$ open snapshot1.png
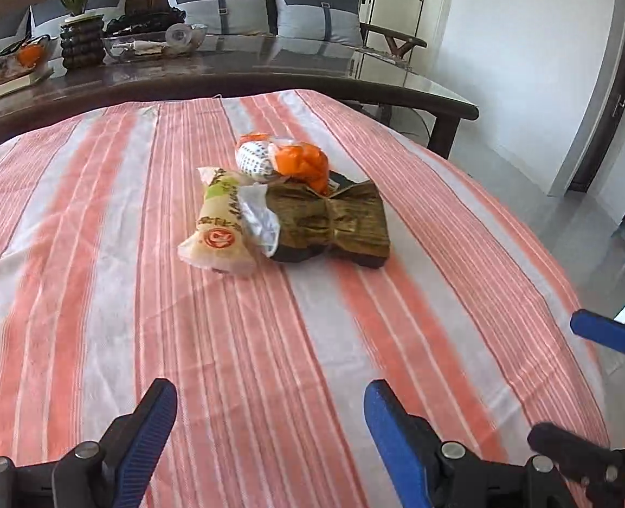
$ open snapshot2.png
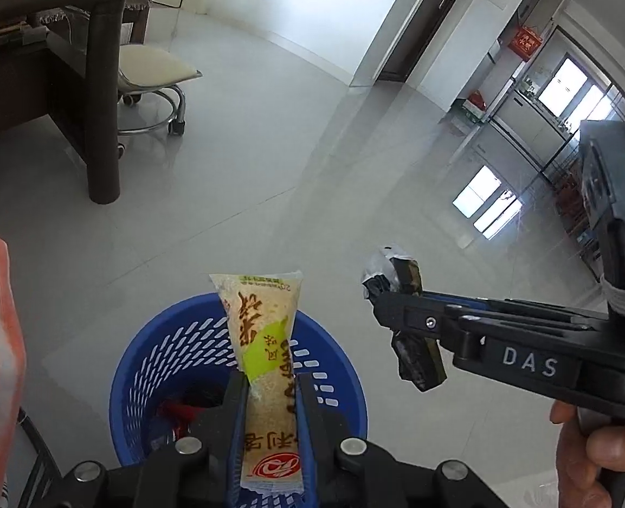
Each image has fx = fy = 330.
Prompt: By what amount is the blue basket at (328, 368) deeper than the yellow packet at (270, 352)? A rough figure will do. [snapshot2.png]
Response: Approx. 25 centimeters.

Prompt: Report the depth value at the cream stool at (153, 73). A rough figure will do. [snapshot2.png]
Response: Approx. 65 centimeters.

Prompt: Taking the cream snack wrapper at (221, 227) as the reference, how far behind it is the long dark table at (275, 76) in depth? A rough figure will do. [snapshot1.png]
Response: Approx. 30 centimeters.

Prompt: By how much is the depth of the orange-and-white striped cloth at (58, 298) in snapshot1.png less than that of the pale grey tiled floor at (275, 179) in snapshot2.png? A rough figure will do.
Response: 78 centimeters.

